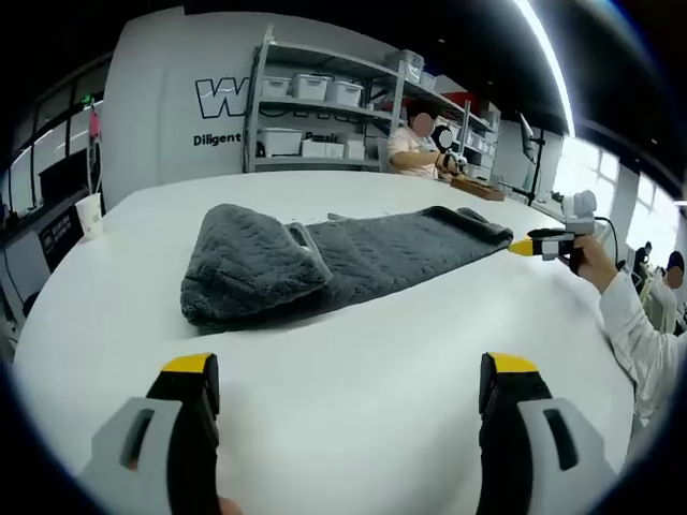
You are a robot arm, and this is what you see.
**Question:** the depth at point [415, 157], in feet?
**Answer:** 4.2 feet.

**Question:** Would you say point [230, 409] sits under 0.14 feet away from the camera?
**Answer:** No.

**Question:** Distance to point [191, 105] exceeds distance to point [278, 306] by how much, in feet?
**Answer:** 4.3 feet.

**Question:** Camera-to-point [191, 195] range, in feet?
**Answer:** 1.6 feet.

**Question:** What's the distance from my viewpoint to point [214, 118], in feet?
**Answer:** 5.7 feet.

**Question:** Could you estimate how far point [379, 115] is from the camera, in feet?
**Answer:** 6.8 feet.

